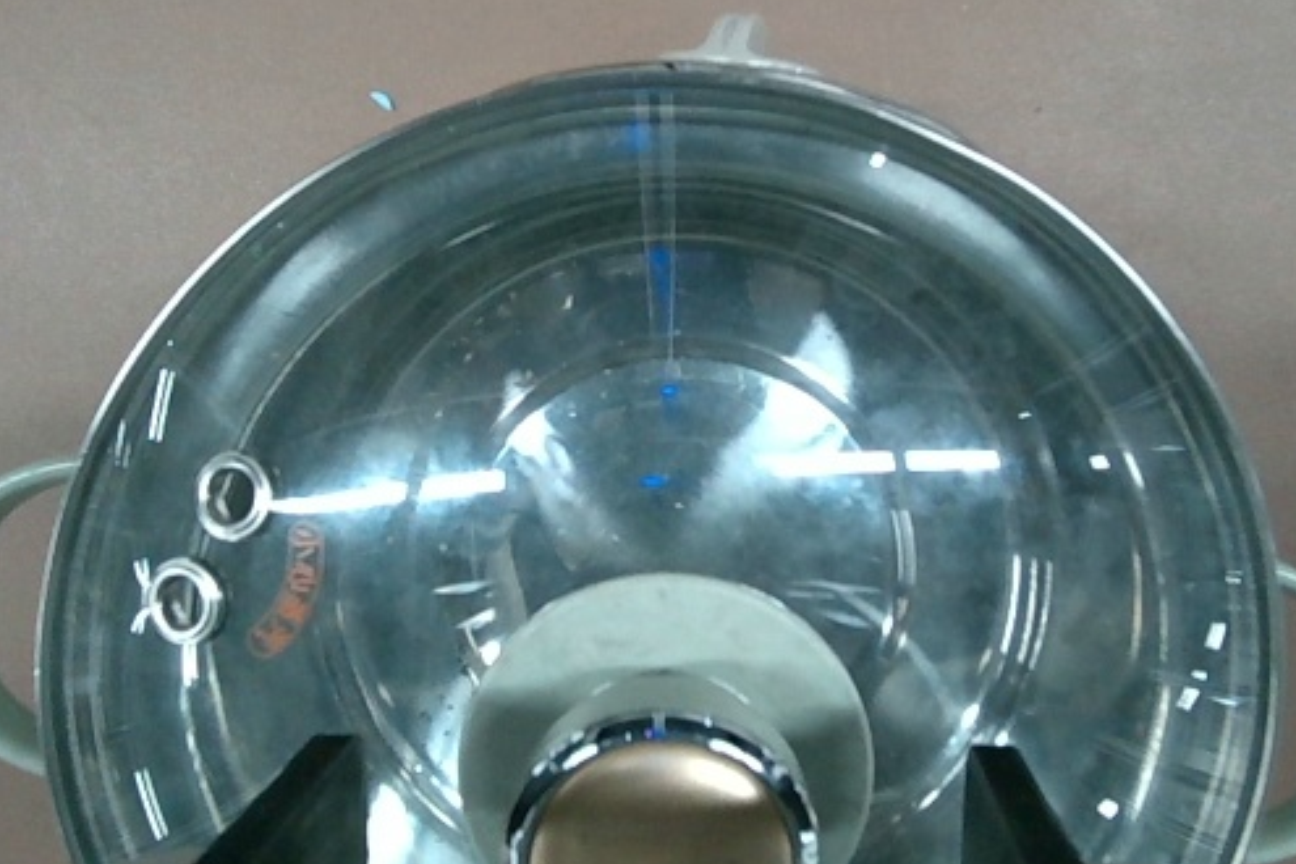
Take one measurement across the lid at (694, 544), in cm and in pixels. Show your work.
Real span ≈ 21.9 cm
Edge pixels: (56, 544), (1268, 544)
Span in the image = 1268 - 56 = 1212 px
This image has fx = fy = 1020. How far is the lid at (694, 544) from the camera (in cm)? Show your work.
Depth = focal length × real span / span in the image = 1020 × 21.9 / 1212 = 18.4 cm
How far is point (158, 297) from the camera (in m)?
0.314
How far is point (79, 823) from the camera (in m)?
0.188
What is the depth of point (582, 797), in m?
0.134
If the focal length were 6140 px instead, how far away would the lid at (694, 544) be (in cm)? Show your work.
Depth = focal length × real span / span in the image = 6140 × 21.9 / 1212 = 110.9 cm
